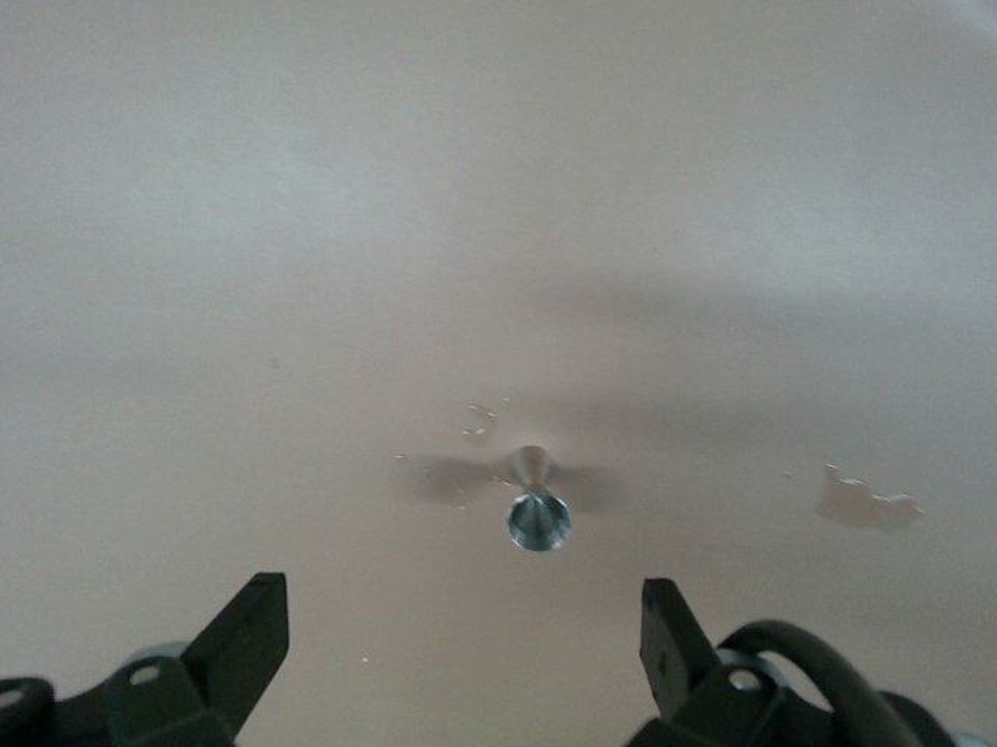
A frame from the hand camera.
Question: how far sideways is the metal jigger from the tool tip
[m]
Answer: Right 0.048 metres

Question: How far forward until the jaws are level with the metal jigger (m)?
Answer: 0.298 metres

